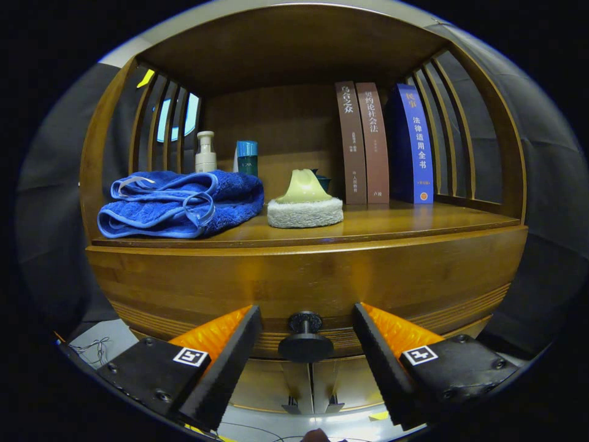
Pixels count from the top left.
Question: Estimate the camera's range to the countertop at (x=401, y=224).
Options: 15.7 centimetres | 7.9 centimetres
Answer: 15.7 centimetres

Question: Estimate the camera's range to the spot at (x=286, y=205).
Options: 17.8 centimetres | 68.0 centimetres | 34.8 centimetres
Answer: 17.8 centimetres

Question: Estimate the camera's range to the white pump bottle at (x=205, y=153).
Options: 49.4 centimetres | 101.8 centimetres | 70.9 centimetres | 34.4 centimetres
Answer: 34.4 centimetres

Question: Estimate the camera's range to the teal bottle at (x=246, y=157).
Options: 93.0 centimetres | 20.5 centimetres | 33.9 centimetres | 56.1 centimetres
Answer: 33.9 centimetres

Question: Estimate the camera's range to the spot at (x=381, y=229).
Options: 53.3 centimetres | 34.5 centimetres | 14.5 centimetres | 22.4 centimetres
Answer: 14.5 centimetres

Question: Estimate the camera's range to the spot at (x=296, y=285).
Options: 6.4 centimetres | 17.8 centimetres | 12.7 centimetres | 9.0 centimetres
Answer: 12.7 centimetres

